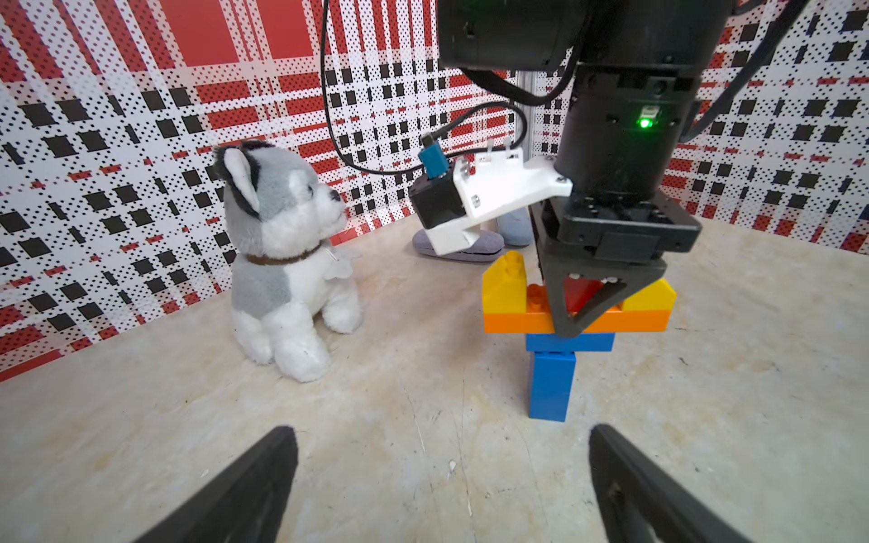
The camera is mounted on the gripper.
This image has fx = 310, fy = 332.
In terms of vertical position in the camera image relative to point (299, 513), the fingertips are further up.
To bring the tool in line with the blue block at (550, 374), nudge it right.
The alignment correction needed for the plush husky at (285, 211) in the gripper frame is 15cm left and 0cm up.
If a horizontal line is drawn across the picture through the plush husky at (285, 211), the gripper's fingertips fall below it.
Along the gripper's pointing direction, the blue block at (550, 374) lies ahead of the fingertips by 12cm.
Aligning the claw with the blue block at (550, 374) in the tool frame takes 9cm right and 10cm down.
